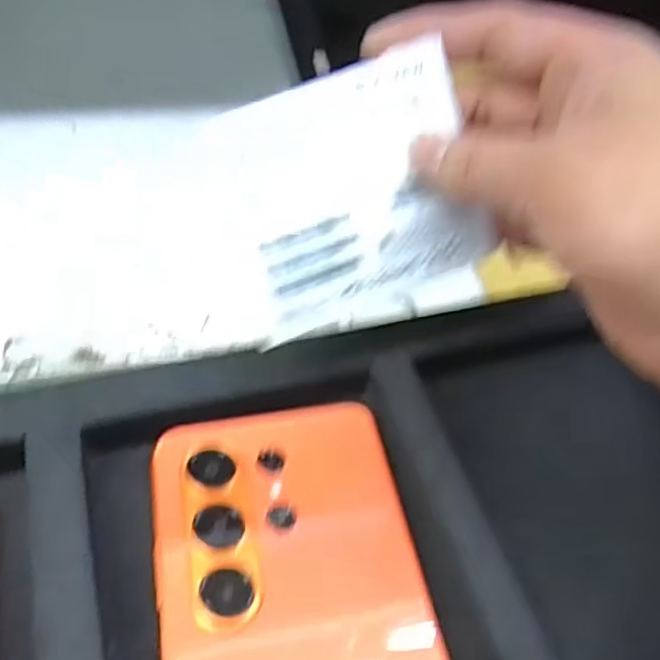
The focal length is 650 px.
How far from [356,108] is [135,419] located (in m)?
0.123

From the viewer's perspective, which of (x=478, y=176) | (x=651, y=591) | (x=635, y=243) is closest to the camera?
(x=635, y=243)

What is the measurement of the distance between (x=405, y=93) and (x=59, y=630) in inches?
7.21

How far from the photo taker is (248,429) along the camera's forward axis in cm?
22.0

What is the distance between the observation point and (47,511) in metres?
0.187

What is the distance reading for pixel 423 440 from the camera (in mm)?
215

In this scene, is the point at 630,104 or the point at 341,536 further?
the point at 341,536

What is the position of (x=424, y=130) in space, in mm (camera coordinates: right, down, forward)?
(30, -64, 206)

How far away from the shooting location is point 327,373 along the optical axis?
0.770ft

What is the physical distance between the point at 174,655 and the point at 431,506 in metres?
0.087

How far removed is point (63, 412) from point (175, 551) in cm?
5.8

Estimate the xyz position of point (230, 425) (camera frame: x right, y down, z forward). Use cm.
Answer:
(-3.4, 3.3, 22.0)

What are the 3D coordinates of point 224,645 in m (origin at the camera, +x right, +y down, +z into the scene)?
(-0.030, 0.089, 0.181)

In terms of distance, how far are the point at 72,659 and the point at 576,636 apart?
0.489ft

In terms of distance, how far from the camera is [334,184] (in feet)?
0.660

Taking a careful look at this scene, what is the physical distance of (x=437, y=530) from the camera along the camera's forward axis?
0.202 metres

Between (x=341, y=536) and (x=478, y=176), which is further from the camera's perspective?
(x=341, y=536)

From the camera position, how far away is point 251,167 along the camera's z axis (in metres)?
0.195

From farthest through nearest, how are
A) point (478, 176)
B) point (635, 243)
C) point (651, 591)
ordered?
point (651, 591)
point (478, 176)
point (635, 243)

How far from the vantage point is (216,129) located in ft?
0.621

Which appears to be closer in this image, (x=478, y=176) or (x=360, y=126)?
(x=478, y=176)

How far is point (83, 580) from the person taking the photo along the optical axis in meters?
0.176
